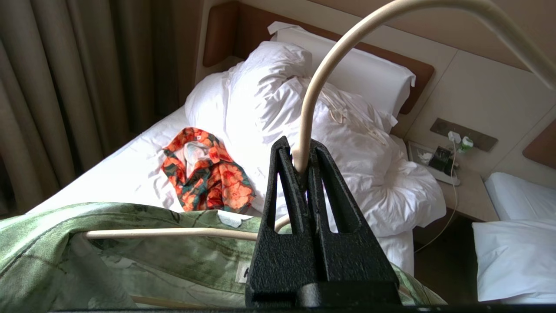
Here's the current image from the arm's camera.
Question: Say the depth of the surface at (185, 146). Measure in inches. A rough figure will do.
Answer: Approx. 43 inches.

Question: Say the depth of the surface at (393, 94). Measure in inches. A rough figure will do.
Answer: Approx. 52 inches.

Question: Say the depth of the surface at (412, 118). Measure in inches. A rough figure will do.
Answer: Approx. 65 inches.

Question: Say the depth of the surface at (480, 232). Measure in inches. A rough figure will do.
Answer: Approx. 52 inches.

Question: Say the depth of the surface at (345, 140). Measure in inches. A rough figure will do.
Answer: Approx. 38 inches.

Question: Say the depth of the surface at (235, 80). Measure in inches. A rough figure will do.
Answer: Approx. 45 inches.

